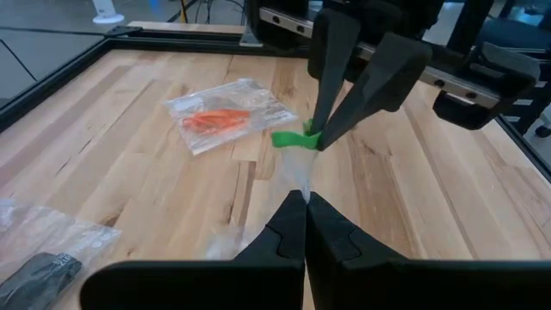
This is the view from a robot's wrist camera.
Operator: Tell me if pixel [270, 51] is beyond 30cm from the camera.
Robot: Yep
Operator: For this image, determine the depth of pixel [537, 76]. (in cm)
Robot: 15.1
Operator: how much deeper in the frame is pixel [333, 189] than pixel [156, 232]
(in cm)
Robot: 5.0
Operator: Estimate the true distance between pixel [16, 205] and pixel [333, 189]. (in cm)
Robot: 34.5
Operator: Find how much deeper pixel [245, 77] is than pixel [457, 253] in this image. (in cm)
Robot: 25.6
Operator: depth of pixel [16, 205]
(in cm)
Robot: 29.4
